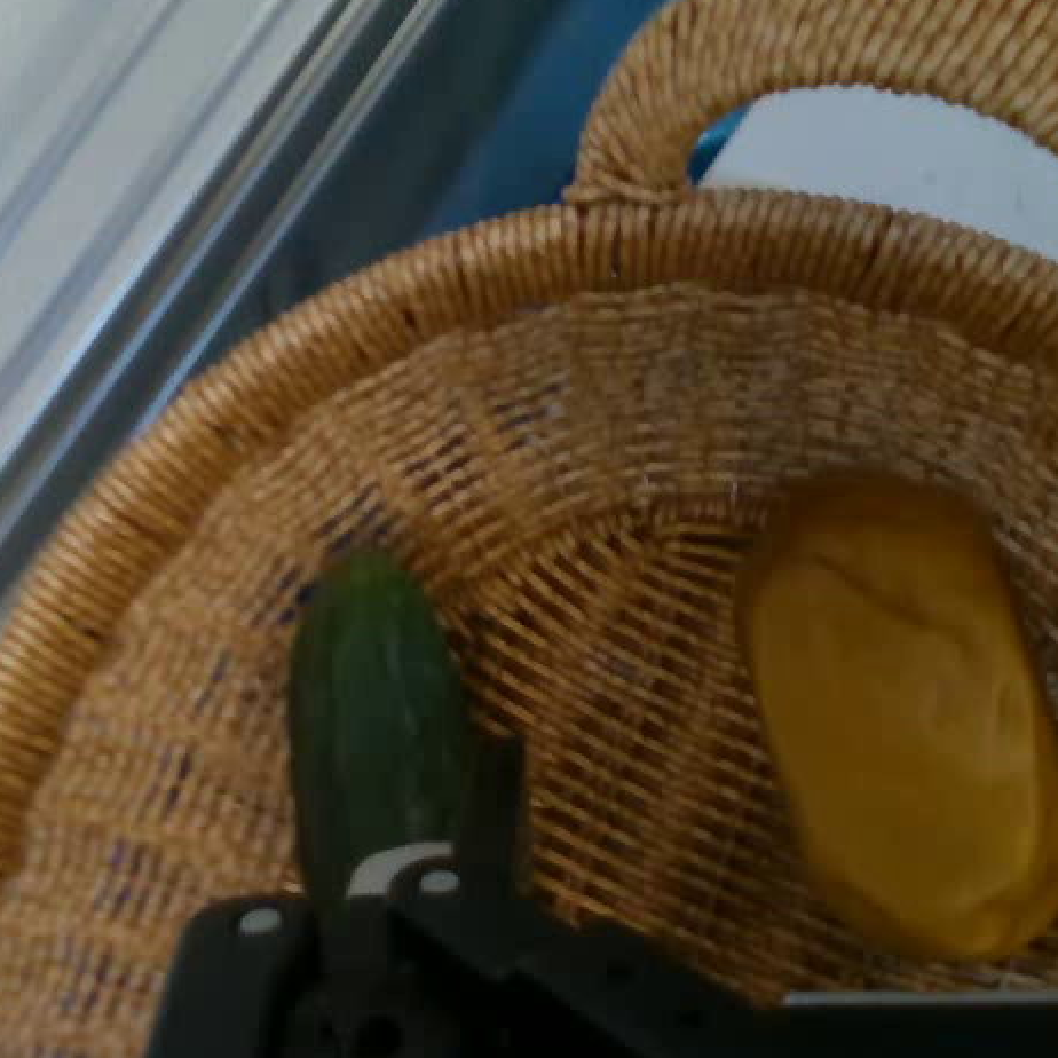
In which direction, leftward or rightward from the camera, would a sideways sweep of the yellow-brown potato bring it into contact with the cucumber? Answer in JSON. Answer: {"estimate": "leftward"}
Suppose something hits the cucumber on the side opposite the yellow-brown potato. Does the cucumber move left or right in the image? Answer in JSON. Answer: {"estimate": "right"}
